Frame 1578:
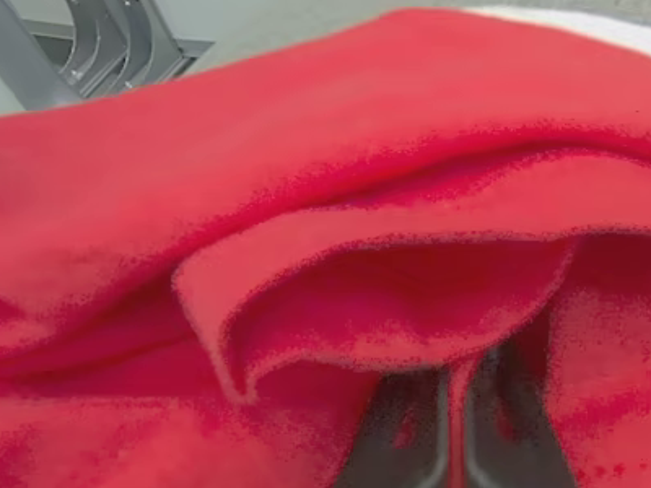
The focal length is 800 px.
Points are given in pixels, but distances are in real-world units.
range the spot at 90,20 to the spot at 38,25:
5 centimetres
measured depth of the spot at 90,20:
70 centimetres
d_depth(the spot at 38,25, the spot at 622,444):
62 centimetres
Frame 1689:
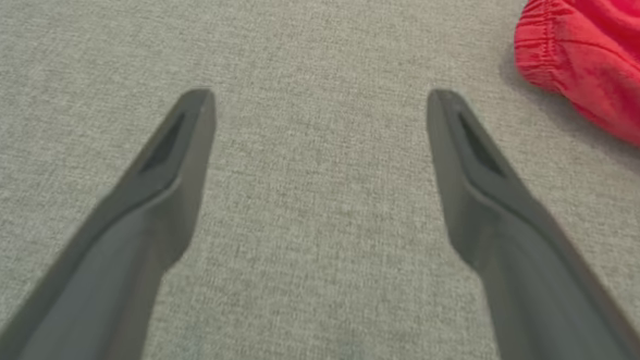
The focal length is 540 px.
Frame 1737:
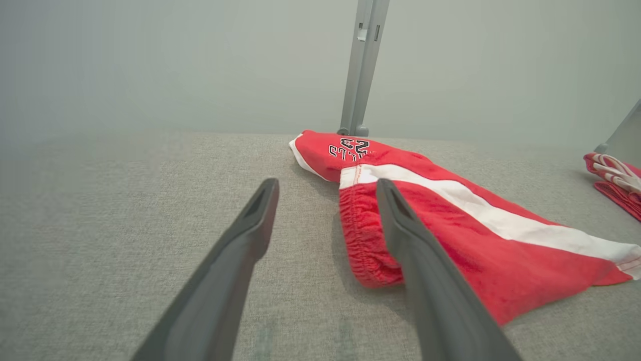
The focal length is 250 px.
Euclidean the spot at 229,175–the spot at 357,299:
17 centimetres
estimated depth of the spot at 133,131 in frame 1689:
20 centimetres
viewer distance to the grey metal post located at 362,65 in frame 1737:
58 centimetres
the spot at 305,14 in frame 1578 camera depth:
20 centimetres
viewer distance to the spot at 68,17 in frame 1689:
23 centimetres
